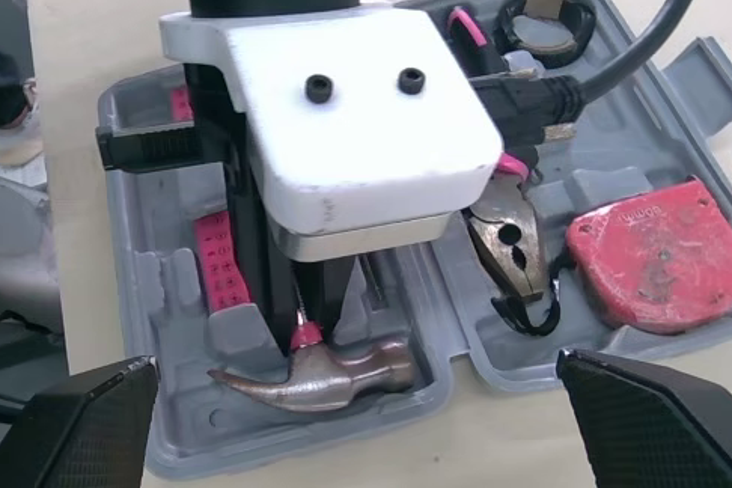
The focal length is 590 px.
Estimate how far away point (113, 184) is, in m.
0.264
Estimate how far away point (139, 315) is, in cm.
23.9
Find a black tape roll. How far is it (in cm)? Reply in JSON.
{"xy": [545, 6], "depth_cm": 28.1}
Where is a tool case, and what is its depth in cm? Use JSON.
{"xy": [642, 137], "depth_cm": 24.4}
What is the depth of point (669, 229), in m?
0.220
